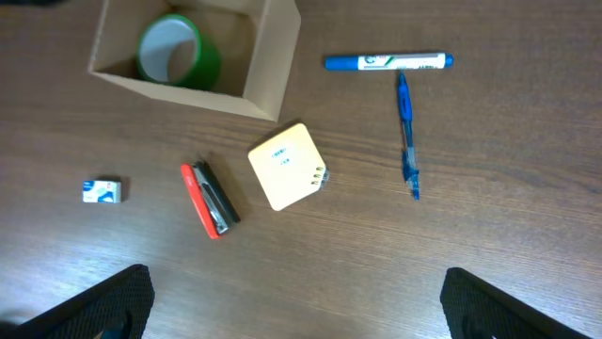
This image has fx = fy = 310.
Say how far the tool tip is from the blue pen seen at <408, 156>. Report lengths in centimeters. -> 27.8 cm.
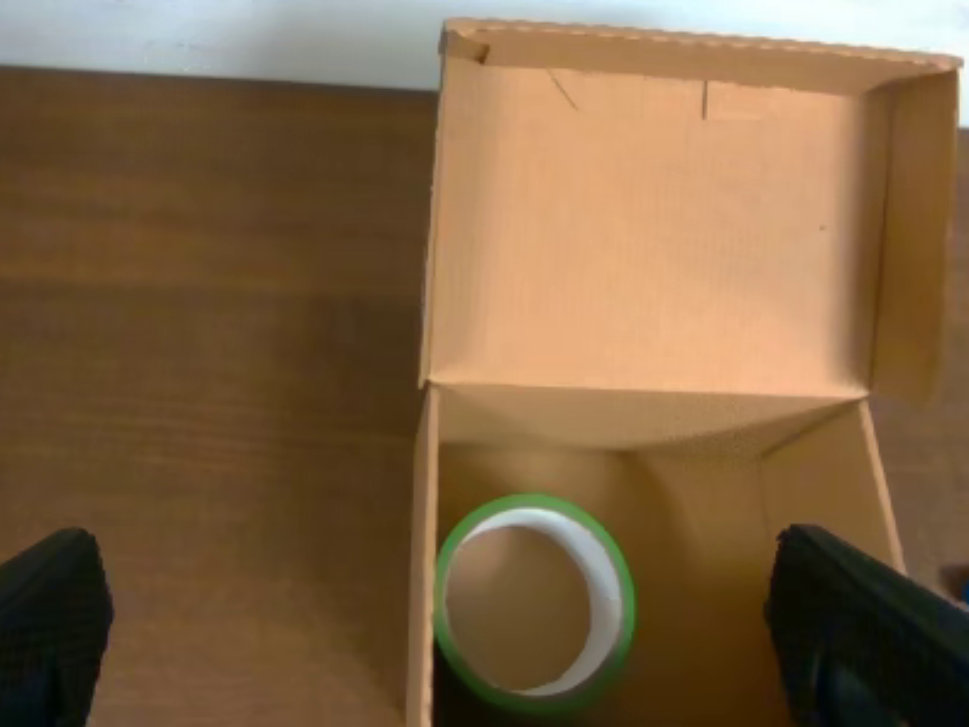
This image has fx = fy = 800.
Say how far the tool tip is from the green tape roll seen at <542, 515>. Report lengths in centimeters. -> 28.3 cm.
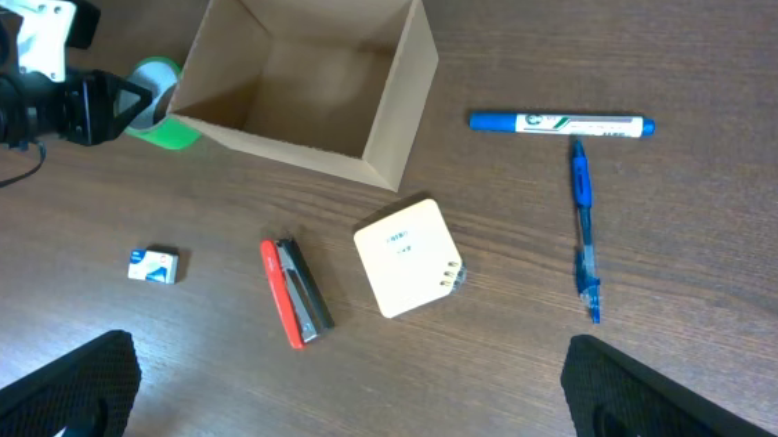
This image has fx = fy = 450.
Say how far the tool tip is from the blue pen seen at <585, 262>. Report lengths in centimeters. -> 30.9 cm.
